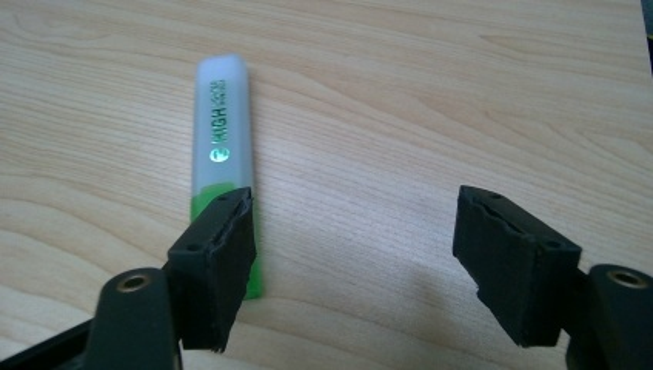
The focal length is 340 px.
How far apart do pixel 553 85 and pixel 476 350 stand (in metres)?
0.13

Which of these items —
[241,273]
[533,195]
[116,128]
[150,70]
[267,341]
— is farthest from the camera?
[150,70]

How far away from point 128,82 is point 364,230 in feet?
0.50

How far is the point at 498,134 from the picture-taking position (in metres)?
0.15

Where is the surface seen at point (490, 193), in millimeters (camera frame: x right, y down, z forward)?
(43, 2, 87)

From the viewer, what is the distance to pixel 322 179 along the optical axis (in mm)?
147

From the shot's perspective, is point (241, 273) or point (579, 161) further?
point (579, 161)

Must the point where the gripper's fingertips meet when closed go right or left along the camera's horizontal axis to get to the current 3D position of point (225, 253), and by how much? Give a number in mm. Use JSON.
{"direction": "left", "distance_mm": 30}

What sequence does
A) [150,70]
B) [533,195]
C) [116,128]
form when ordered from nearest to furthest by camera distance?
[533,195] → [116,128] → [150,70]

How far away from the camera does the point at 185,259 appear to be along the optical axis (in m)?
0.06

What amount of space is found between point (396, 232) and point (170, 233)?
9.2 cm

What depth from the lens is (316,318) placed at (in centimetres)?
11.9

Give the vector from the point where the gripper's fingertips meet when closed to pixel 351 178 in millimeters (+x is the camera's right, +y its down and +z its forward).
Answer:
(2, -9, 34)

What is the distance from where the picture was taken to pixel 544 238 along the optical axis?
0.07m

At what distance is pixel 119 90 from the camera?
18.1cm

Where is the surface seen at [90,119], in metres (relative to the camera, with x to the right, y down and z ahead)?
(-0.121, -0.034, 0.171)

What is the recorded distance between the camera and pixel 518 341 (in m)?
0.07

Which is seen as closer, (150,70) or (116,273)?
(116,273)

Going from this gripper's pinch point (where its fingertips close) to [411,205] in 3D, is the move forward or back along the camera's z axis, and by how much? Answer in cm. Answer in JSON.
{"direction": "forward", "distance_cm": 2.6}

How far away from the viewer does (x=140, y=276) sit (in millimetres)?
63

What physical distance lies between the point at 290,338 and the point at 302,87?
4.70 inches

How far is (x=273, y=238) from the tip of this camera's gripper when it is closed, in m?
0.04

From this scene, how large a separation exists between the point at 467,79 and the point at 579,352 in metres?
0.14

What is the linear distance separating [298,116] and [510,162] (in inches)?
3.90

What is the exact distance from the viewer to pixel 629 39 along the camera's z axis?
0.580 feet

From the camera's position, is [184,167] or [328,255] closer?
[328,255]

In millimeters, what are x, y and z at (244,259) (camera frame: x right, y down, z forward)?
(-20, 19, 84)
